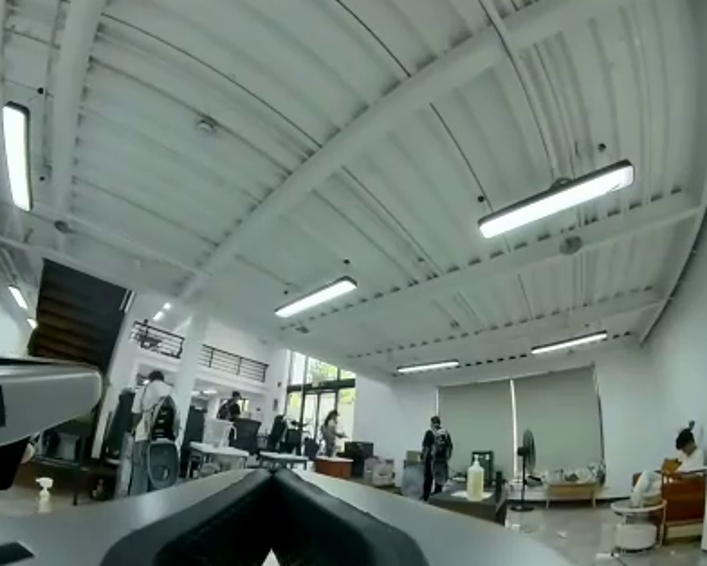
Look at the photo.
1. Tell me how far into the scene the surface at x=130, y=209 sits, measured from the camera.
2.08 meters
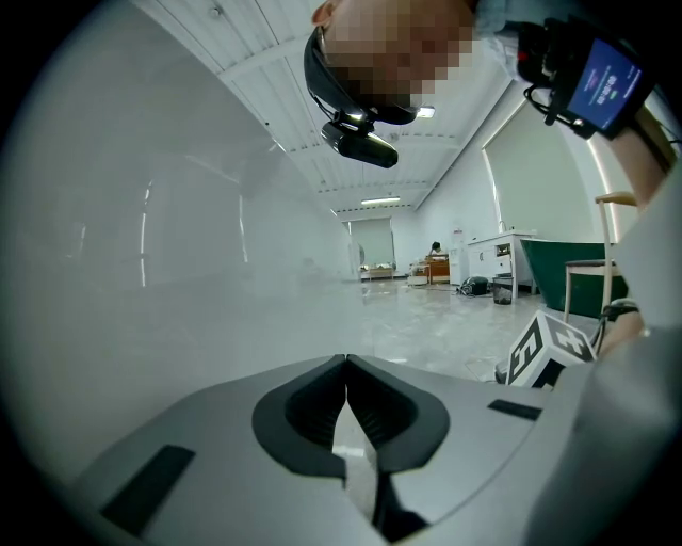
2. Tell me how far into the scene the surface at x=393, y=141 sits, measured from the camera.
2.15 meters
